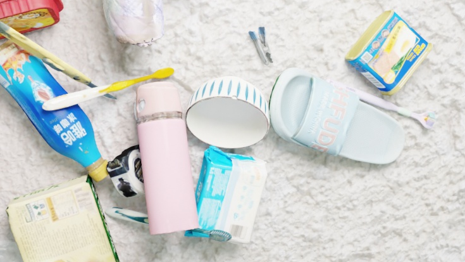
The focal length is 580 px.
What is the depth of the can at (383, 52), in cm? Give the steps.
Opposite edges: (412, 27), (366, 78)
Physical size across the view ≈ 10.3 cm
Size in pixels = √((412 − 366)² + (78 − 27)²) = 69 px
Distance = focal length × physical size ÷ size in pixels = 580 × 10.3 ÷ 69 = 86.6 cm
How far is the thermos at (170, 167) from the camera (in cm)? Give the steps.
Opposite edges: (154, 81), (174, 232)
Physical size across the view ≈ 20.4 cm
Size in pixels = √((174 − 154)² + (232 − 81)²) = 152 px
Distance = focal length × physical size ÷ size in pixels = 580 × 20.4 ÷ 152 = 77.8 cm
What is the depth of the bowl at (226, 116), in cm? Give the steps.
Opposite edges: (185, 114), (268, 114)
Physical size across the view ≈ 11.7 cm
Size in pixels = 268 − 185 = 83 px
Distance = focal length × physical size ÷ size in pixels = 580 × 11.7 ÷ 83 = 81.8 cm
